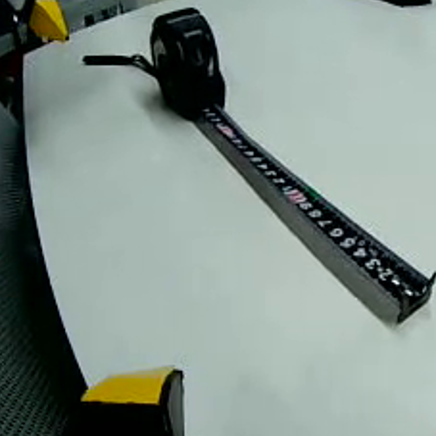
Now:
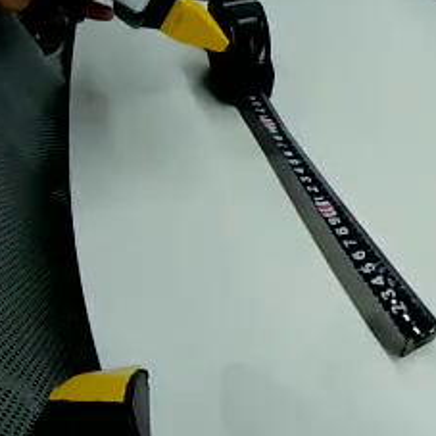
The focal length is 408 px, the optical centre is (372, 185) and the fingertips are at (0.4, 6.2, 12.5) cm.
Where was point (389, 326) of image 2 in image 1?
[379, 293]
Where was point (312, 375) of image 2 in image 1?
[308, 356]
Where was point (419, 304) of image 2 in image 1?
[406, 267]
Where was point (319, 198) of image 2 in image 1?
[287, 188]
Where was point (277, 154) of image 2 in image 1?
[238, 156]
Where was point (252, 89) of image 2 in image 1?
[205, 102]
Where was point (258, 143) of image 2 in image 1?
[218, 149]
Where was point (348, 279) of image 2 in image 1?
[329, 257]
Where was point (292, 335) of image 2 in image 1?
[281, 320]
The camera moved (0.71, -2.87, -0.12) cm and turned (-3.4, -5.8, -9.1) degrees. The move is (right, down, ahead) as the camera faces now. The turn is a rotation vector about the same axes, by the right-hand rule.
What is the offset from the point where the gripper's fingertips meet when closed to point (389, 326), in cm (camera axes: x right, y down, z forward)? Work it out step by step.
Same point in image 1: (379, 293)
Lens distortion: small
Corrected for the turn = (379, 293) rotated by (3.4, 5.8, 9.1) degrees = (405, 271)
Disparity in y = 271 − 326 = -55 px
Pixels from centre = 271 − 185 = 86 px
Depth = (focal length × move down − pixels from centre × move ahead) / disparity = (408 × (-2.87) − 86 × (-0.12)) / (-55) = (-1170.96 − (-10.32)) / (-55) = -1160.64 / (-55) = 21.1 cm
Right of the camera ≈ 0.9 cm
Down from the camera ≈ 7.6 cm
Offset = (right, down, depth) − fingertips = (0.9, 7.6, 21.1) − (0.4, 6.2, 12.5) = (0.5, 1.4, 8.6) cm
If I closed now, would that point be between the fingertips? no
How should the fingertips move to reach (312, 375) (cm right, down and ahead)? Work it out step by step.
Same point in image 1: (308, 356)
Lens distortion: too large to triangulate
Depth ≈ 18.7 cm
Right of the camera ≈ -3.0 cm
Down from the camera ≈ 9.5 cm
Offset = (right, down, depth) − fingertips = (-3.0, 9.5, 18.7) − (0.4, 6.2, 12.5) = (-3.4, 3.3, 6.2) cm
If I closed now, would that point be between the fingertips? no
